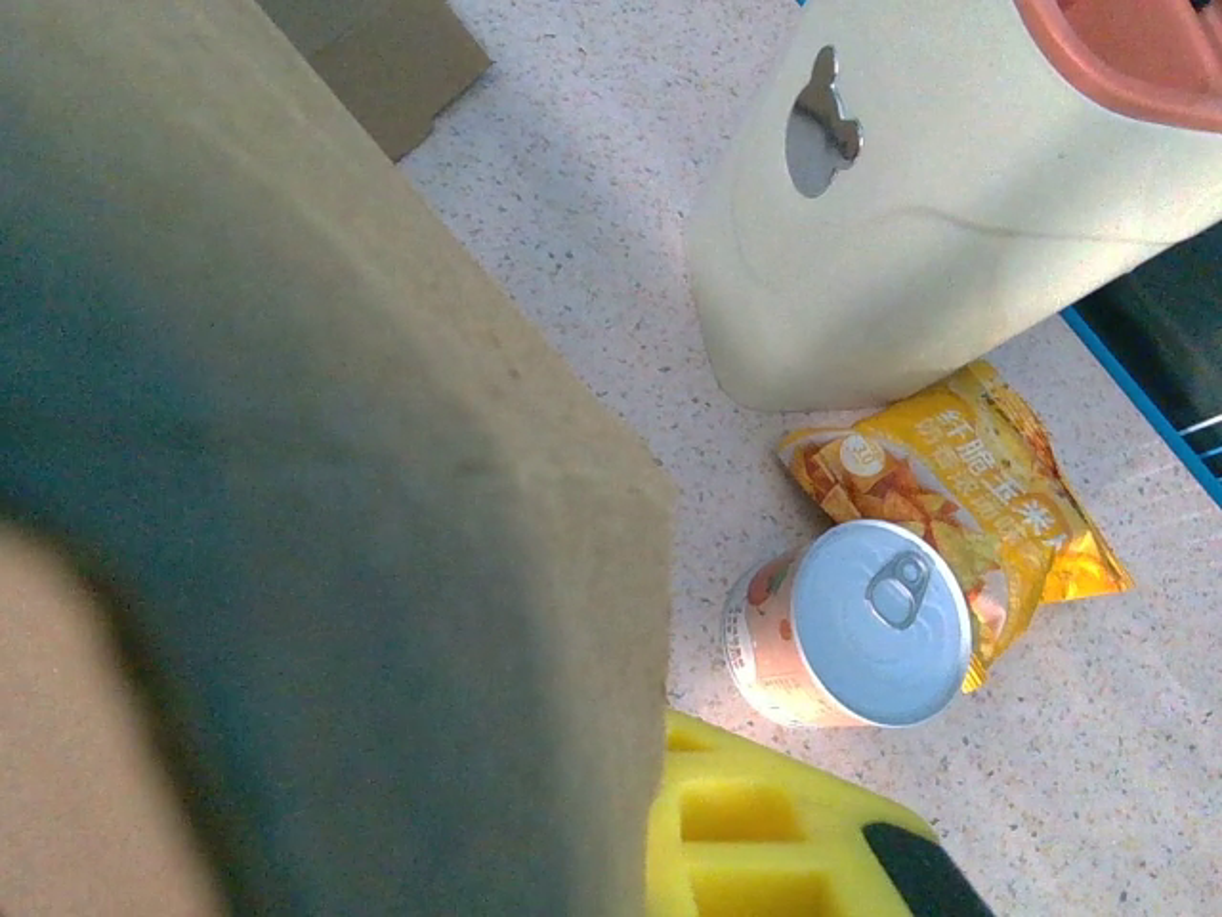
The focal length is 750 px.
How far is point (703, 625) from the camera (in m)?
0.316
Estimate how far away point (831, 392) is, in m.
0.342
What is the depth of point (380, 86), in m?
0.346
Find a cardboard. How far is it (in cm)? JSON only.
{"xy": [396, 58], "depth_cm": 35.2}
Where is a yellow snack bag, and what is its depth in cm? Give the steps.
Position in the image: (957, 467)
Endpoints: (889, 408), (1029, 620)
Size in pixels = sqrt((1029 - 889)**2 + (620 - 408)**2) = 254 px
True size ~ 11.1 cm
Distance = focal length * true size / size in pixels = 750 * 11.1 / 254 = 32.8 cm
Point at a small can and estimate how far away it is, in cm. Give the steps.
Position in the image: (846, 629)
Endpoints: (724, 620), (970, 625)
Size in pixels = sqrt((970 - 724)**2 + (625 - 620)**2) = 246 px
True size ~ 9.3 cm
Distance = focal length * true size / size in pixels = 750 * 9.3 / 246 = 28.4 cm
